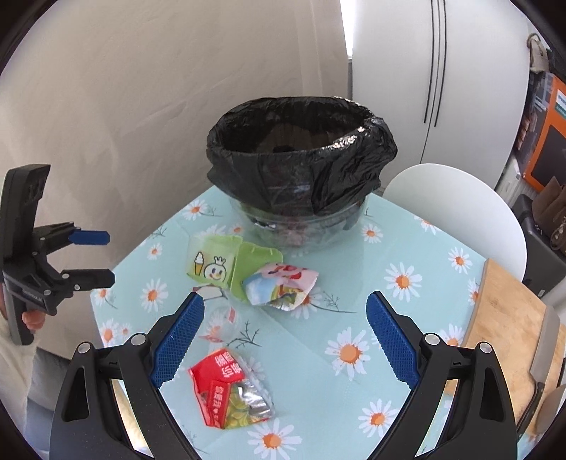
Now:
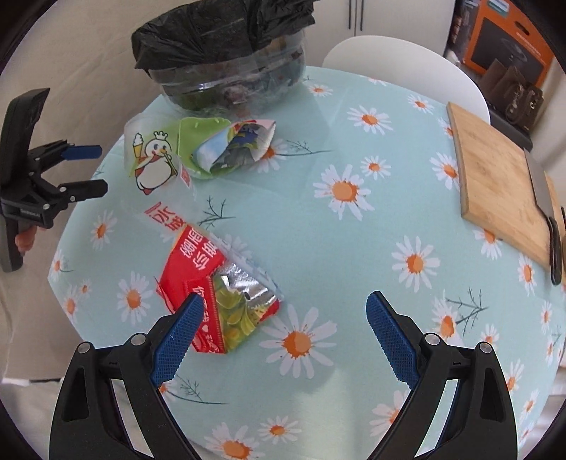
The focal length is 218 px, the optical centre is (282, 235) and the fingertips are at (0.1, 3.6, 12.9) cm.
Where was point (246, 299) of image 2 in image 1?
[249, 409]
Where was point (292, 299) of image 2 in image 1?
[280, 415]
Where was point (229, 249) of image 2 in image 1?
[249, 372]
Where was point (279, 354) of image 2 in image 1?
[258, 442]
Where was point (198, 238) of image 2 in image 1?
[230, 358]
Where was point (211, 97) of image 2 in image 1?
[270, 230]
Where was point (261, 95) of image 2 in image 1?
[314, 244]
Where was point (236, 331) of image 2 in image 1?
[235, 421]
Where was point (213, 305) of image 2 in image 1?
[226, 400]
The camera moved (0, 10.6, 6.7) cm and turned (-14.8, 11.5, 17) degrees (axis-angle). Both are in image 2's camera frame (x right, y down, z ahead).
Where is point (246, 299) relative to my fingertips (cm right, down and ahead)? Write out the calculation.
Same point in image 1: (249, 409)
Lens distortion: too large to triangulate
Depth by eye: about 16.5 cm
Right of the camera: about -2.8 cm
Down from the camera: about 5.1 cm
Offset = (right, down, depth) - fingertips = (-2.8, 5.1, 16.5) - (0.1, 3.6, 12.9) = (-2.9, 1.5, 3.6) cm
Is that point where the fingertips would close? no
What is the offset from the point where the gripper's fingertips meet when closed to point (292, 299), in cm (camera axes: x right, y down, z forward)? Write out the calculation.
Same point in image 1: (280, 415)
Lens distortion: too large to triangulate
Depth by eye: about 18.3 cm
Right of the camera: about 0.9 cm
Down from the camera: about 5.6 cm
Offset = (right, down, depth) - fingertips = (0.9, 5.6, 18.3) - (0.1, 3.6, 12.9) = (0.8, 2.0, 5.4) cm
Is that point where the fingertips would close? no
